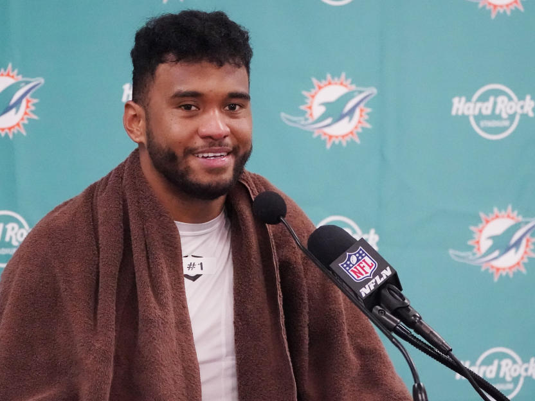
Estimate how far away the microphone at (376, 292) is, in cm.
388.8
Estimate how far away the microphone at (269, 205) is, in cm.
407.7
